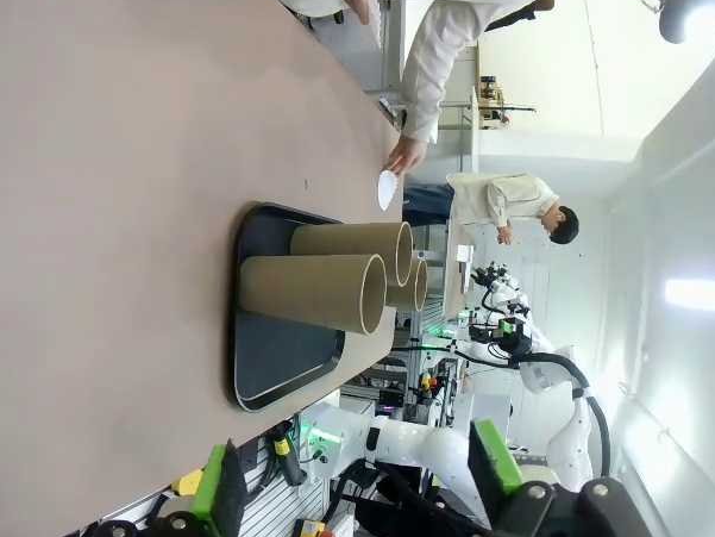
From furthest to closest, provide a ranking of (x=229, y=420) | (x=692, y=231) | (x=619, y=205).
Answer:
(x=619, y=205)
(x=692, y=231)
(x=229, y=420)

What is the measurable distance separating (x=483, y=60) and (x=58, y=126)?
4271 millimetres

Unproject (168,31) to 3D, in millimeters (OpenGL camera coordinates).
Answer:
(-179, 225, -339)

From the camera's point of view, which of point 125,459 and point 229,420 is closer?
point 125,459

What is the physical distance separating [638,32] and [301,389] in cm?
463.2

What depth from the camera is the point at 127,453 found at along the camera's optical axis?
0.334 m

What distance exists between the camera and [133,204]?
1.104 ft

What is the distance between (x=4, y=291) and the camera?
0.223m

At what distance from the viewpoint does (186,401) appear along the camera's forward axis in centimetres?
41.5

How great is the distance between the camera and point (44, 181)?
24.9cm

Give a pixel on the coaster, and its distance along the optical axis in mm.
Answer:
[388,191], 1033 mm

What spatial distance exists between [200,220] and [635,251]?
13.850 feet

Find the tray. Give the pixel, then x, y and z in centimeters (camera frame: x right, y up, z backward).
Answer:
[277, 356], at (-11.2, -12.3, -58.9)

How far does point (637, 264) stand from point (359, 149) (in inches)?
148.21

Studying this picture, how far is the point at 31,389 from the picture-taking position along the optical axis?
9.57 inches

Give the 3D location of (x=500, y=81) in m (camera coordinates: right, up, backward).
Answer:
(1.360, 1.796, -3.723)

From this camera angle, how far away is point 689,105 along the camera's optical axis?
2.572m

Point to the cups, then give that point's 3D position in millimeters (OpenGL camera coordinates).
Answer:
(318,293), at (-40, -25, -436)

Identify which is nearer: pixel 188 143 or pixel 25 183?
pixel 25 183

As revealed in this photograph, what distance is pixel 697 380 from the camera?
7.528 feet
